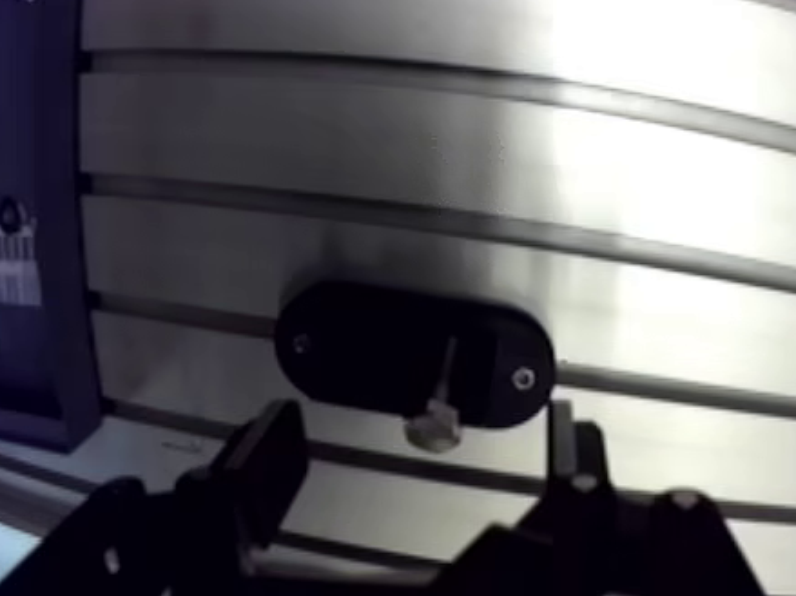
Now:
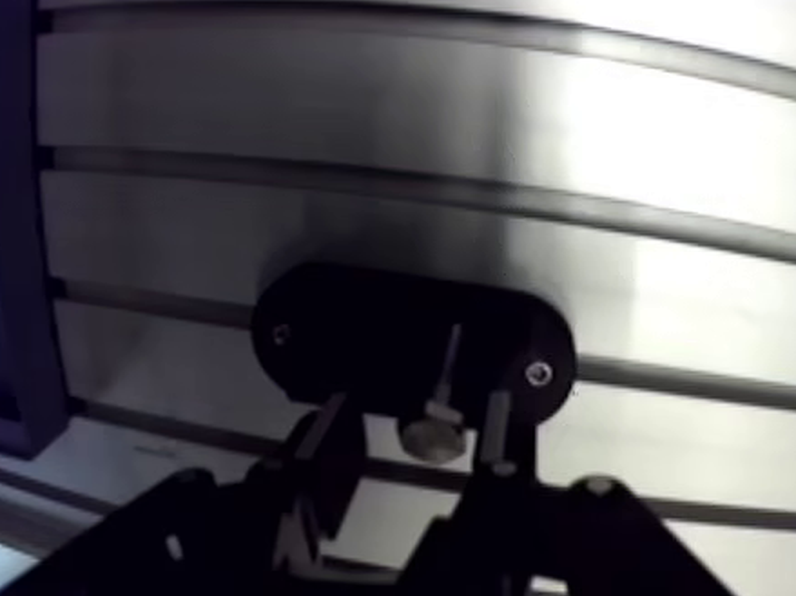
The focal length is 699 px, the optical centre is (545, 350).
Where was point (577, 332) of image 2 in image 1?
[558, 343]
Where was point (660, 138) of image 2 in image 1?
[628, 176]
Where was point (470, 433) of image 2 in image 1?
[467, 429]
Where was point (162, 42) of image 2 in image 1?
[195, 86]
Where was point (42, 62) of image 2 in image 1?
[83, 98]
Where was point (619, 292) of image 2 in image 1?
[593, 309]
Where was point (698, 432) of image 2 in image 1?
[664, 431]
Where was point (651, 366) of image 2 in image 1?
[622, 373]
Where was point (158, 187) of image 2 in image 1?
[191, 213]
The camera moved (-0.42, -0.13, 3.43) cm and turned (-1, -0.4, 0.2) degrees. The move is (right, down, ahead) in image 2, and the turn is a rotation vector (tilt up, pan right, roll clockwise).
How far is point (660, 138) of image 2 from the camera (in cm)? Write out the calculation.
Match in image 1: (628, 176)
Lens distortion: too large to triangulate
Depth by eye ≈ 19.3 cm
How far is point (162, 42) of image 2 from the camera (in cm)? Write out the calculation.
Match in image 1: (195, 86)
Lens distortion: too large to triangulate
Depth by eye ≈ 18.1 cm
